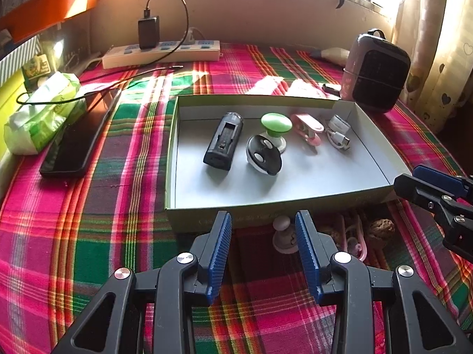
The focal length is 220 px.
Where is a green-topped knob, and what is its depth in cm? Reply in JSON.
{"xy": [277, 125], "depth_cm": 21.5}
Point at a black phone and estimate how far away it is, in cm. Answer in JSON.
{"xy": [79, 144], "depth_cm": 18.2}
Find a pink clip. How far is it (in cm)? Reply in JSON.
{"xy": [304, 124], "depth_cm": 24.7}
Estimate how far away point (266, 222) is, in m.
0.165
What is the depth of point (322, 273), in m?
0.072
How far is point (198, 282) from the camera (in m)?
0.069
